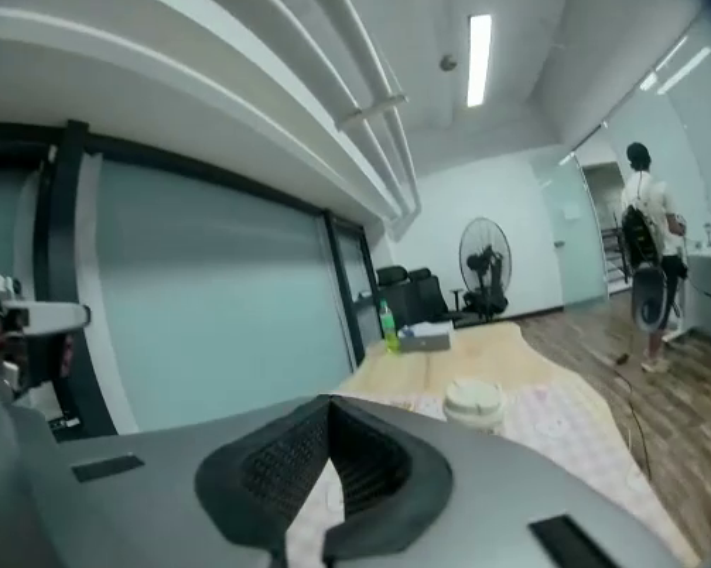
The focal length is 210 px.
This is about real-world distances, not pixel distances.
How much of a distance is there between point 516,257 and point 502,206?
29.26 inches

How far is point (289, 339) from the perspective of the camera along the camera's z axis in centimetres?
112.2

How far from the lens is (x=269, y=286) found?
1073mm

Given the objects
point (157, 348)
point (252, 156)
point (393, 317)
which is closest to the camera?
point (157, 348)

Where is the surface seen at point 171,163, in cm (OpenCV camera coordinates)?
(-70.3, -48.2, 59.4)

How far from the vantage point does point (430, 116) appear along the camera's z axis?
2.54m

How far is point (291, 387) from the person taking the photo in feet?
3.47

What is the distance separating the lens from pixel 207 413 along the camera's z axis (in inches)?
24.02

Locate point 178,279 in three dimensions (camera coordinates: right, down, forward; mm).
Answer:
(-650, -22, 638)

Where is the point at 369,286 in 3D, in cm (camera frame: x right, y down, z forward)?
(16.3, 2.4, 244.3)

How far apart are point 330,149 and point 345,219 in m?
0.88

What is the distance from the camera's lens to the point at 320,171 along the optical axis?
1.14m

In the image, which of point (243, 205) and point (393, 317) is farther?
point (393, 317)

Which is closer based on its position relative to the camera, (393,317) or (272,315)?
(272,315)

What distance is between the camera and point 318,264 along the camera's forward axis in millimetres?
1568

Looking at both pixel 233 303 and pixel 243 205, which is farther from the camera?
pixel 243 205

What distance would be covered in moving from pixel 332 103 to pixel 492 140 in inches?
120.94

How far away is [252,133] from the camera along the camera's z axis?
685mm

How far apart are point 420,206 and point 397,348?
250.4cm

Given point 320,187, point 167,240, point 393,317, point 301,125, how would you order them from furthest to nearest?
point 393,317, point 320,187, point 301,125, point 167,240

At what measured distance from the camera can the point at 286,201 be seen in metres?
1.28

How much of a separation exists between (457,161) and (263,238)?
10.141 feet

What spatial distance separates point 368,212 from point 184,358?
1882mm
